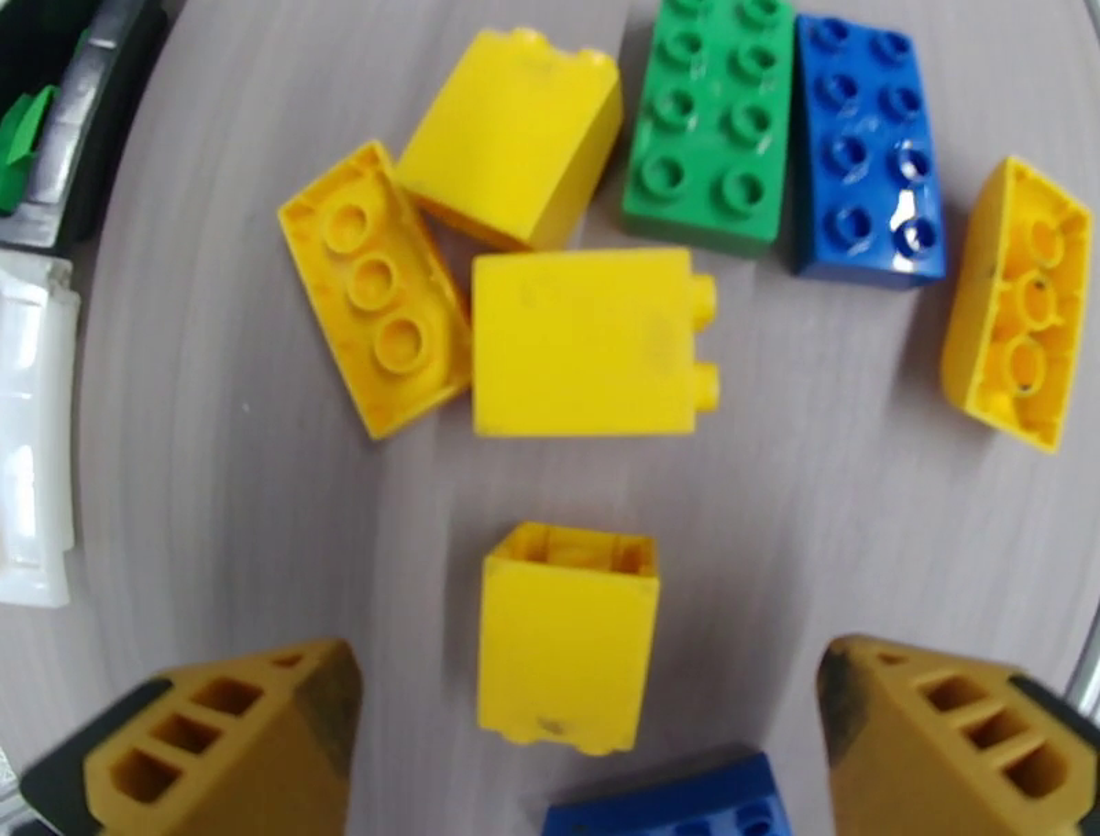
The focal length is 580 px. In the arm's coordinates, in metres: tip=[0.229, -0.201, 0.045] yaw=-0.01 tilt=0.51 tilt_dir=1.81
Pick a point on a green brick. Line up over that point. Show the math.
Green brick: at (712, 124)
Going straight down, the gripper lands at: (593, 660)
Offset right in the image ~ 0.024 m
Offset up in the image ~ 0.104 m
Image right, in the arm's axes = (cos(yaw), sin(yaw)) = (cos(-0.01), sin(-0.01)) = (1.000, -0.010)
Image up, in the arm's axes = (-sin(yaw), cos(yaw)) = (0.010, 1.000)
Move = offset right * image right + offset up * image up = 0.024 * (1.000, -0.010) + 0.104 * (0.010, 1.000) = (0.025, 0.104) m
Target = tip + move = (0.229, -0.201) + (0.025, 0.104) = (0.254, -0.097) m
Length of the move = sqrt(0.025**2 + 0.104**2) = 0.107 m
Lined up already (within 0.02 m)? 0.107 >= 0.02, so no
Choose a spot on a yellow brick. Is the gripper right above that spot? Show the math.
Yellow brick: at (568, 631)
Going straight down, the gripper lands at: (593, 660)
Offset right in the image ~ -0.004 m
Offset up in the image ~ 0.006 m
Image right, in the arm's axes = (cos(yaw), sin(yaw)) = (cos(-0.01), sin(-0.01)) = (1.000, -0.010)
Image up, in the arm's axes = (-sin(yaw), cos(yaw)) = (0.010, 1.000)
Move = offset right * image right + offset up * image up = -0.004 * (1.000, -0.010) + 0.006 * (0.010, 1.000) = (-0.004, 0.006) m
Target = tip + move = (0.229, -0.201) + (-0.004, 0.006) = (0.225, -0.195) m
Length of the move = sqrt((-0.004)**2 + 0.006**2) = 0.007 m
Lined up (within 0.02 m)? 0.007 < 0.02, so yes
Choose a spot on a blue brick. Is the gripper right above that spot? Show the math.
Blue brick: at (860, 146)
Going straight down, the gripper lands at: (593, 660)
Offset right in the image ~ 0.055 m
Offset up in the image ~ 0.102 m
Image right, in the arm's axes = (cos(yaw), sin(yaw)) = (cos(-0.01), sin(-0.01)) = (1.000, -0.010)
Image up, in the arm's axes = (-sin(yaw), cos(yaw)) = (0.010, 1.000)
Move = offset right * image right + offset up * image up = 0.055 * (1.000, -0.010) + 0.102 * (0.010, 1.000) = (0.056, 0.101) m
Target = tip + move = (0.229, -0.201) + (0.056, 0.101) = (0.285, -0.100) m
Length of the move = sqrt(0.056**2 + 0.101**2) = 0.115 m
Lined up (within 0.02 m)? 0.115 >= 0.02, so no
